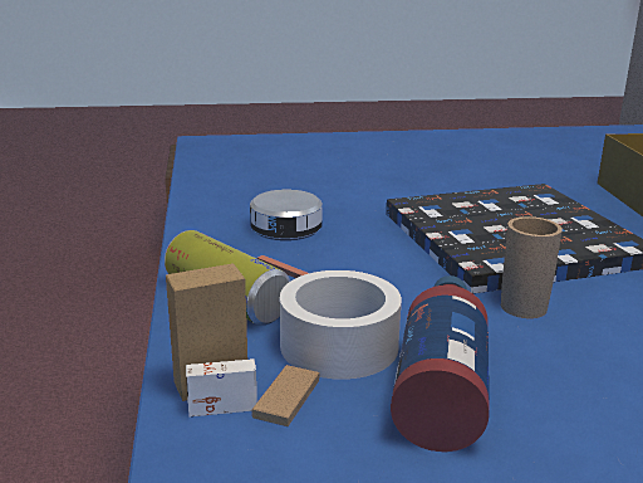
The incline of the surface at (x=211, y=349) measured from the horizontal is 90 degrees.
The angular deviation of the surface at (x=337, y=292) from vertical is 0 degrees.
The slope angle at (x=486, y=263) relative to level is 0 degrees.
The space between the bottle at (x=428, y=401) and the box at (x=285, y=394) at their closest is 7 cm.
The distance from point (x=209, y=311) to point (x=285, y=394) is 9 cm.
